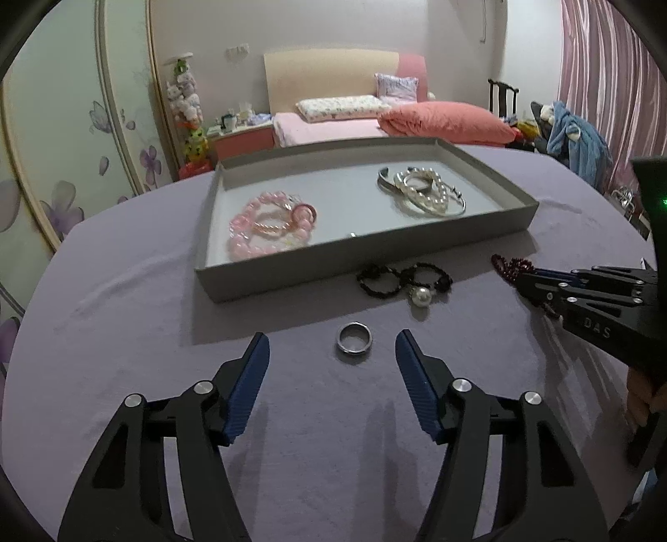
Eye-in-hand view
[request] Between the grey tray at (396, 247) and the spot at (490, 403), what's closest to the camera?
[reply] spot at (490, 403)
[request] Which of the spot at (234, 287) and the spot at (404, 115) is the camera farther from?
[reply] spot at (404, 115)
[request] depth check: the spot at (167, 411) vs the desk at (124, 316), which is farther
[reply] desk at (124, 316)
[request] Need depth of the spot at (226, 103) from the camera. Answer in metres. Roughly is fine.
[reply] 1.62
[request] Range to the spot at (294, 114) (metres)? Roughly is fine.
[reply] 1.77
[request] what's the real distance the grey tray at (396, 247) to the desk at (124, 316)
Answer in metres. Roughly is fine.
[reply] 0.23
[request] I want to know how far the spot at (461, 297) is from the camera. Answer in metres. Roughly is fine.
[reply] 0.17
